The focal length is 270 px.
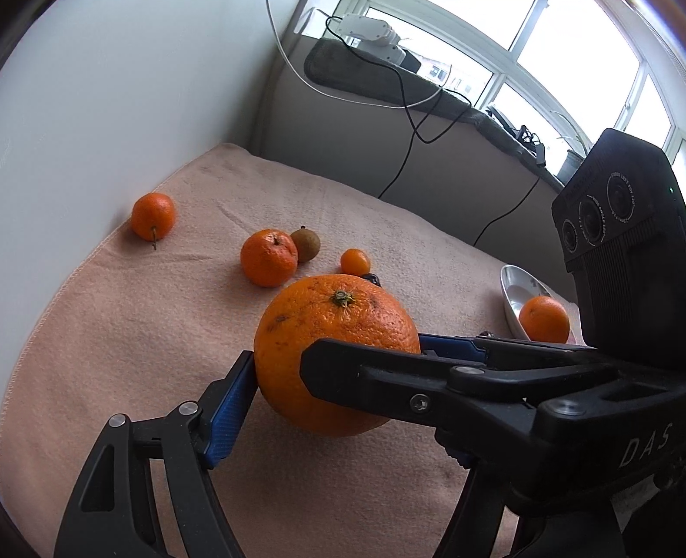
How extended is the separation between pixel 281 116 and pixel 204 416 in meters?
0.476

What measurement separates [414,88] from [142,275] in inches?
17.92

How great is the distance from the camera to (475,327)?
0.248 meters

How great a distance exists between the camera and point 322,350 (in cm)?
7.6

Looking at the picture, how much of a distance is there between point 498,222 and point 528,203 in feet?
0.291

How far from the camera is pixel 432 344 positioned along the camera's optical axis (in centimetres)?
12.9

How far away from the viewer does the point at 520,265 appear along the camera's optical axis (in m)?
0.583

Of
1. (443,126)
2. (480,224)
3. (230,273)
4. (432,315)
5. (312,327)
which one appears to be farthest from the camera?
(480,224)

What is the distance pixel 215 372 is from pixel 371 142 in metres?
0.429

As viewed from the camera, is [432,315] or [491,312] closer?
[432,315]

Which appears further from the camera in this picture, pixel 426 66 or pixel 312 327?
pixel 426 66

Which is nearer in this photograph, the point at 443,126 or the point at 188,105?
the point at 188,105

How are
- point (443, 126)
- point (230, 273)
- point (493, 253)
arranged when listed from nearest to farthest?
point (230, 273)
point (443, 126)
point (493, 253)

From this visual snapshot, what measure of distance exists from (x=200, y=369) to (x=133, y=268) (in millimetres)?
91

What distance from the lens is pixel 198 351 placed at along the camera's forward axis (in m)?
0.131

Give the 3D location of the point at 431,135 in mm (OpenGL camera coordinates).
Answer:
(155, 252, -402)

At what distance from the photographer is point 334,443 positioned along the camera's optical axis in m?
0.126

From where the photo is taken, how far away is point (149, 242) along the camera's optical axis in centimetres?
16.5

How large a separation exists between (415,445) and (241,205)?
0.246m

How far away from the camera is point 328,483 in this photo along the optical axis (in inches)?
4.26

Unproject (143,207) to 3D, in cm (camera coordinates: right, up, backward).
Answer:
(-14.5, 5.3, -15.0)

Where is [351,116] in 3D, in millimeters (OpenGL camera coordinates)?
(15, 275, -395)

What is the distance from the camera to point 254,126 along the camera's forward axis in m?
0.413
